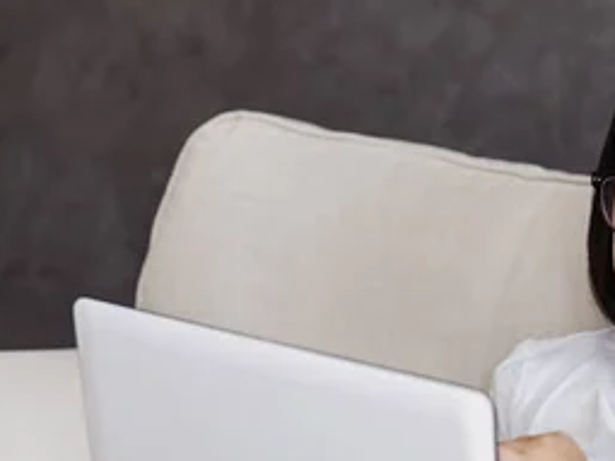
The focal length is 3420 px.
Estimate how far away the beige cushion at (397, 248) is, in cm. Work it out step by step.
Opposite edges: (154, 216), (599, 313)
Real size ≈ 35.6 cm
Size in the image = √((599 - 154)² + (313 - 216)²) = 455 px
Distance from the camera = focal length · real size / size in the image = 3420 · 35.6 / 455 = 267.6 cm
